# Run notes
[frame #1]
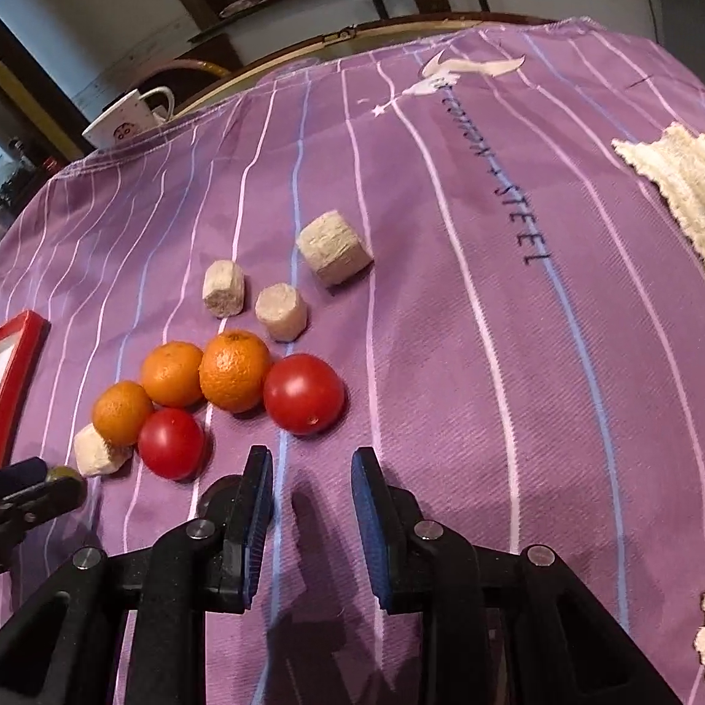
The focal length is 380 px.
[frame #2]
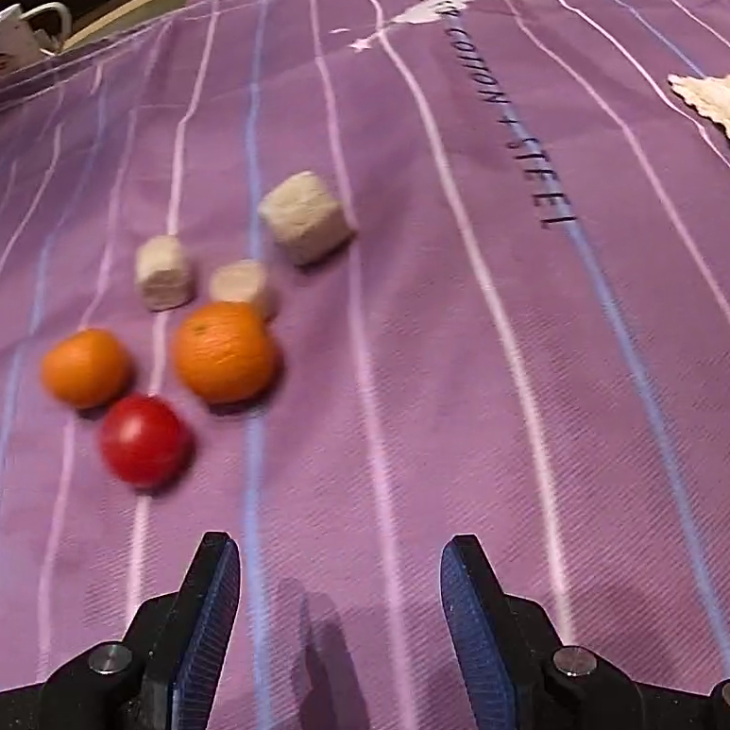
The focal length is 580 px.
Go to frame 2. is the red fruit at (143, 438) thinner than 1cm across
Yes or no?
no

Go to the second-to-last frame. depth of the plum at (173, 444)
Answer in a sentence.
From the look of it, the plum at (173, 444) is 15.4cm from the camera.

